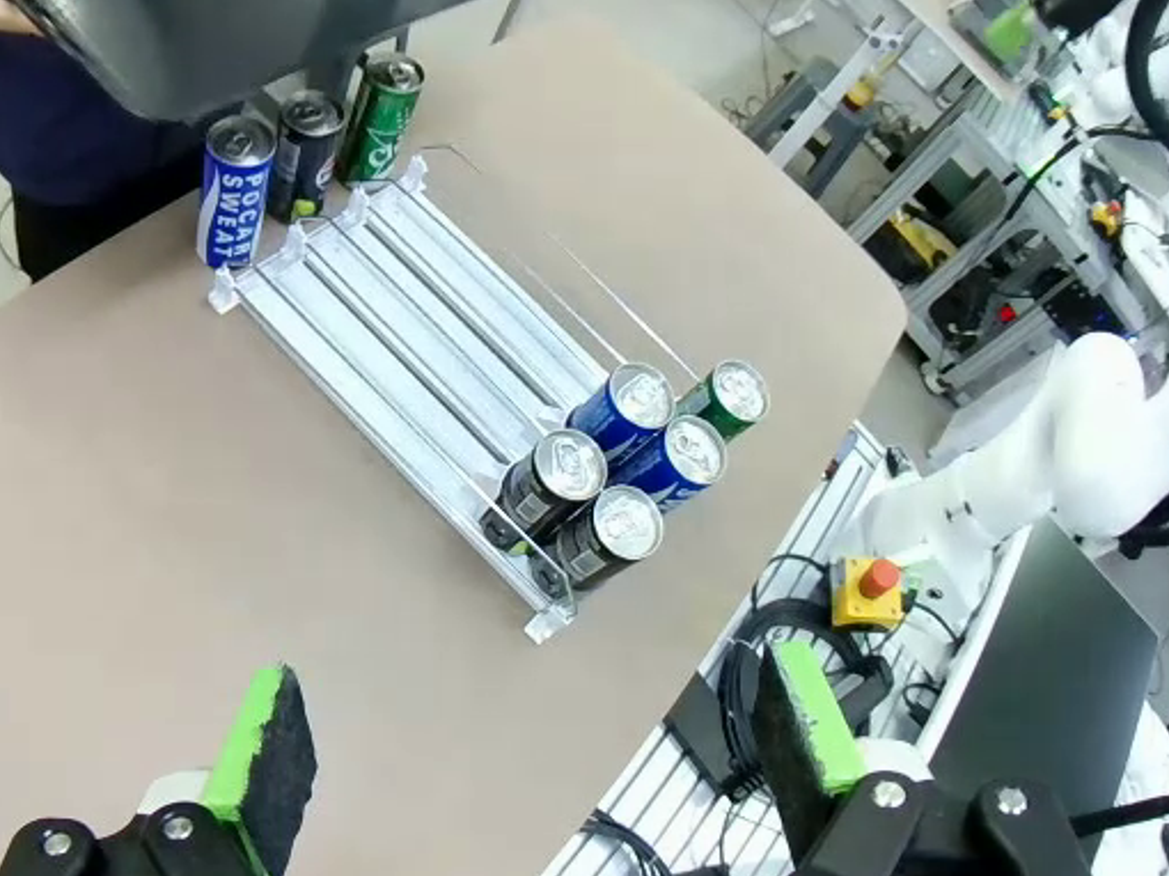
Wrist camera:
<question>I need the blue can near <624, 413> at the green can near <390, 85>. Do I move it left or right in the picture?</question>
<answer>Left.</answer>
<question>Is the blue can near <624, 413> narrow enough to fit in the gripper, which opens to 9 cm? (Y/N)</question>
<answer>Y.</answer>
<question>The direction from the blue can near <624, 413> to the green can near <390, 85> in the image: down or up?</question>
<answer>Up.</answer>
